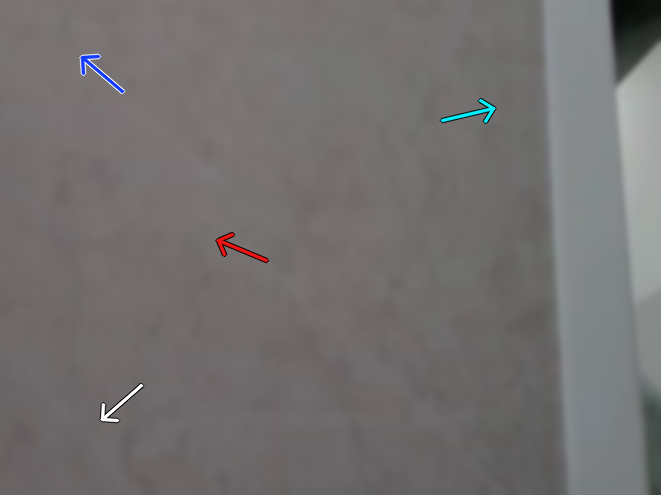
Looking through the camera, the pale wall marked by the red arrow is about 0.67 m away.
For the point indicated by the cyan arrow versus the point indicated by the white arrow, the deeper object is the point indicated by the cyan arrow.
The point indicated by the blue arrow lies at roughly 0.71 m from the camera.
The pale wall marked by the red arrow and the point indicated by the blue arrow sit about 0.18 m from each other.
